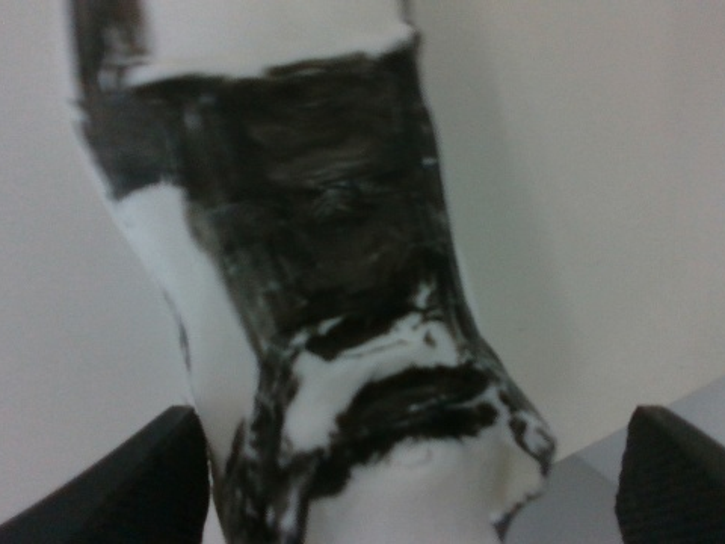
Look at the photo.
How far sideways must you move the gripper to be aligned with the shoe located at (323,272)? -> Best guess: 1.4 centimeters left.
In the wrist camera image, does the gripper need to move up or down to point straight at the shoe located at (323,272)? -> The answer is up.
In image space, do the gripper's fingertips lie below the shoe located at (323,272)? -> Yes.
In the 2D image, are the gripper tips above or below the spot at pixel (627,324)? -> The gripper tips appear below the spot at pixel (627,324) in the 2D image.
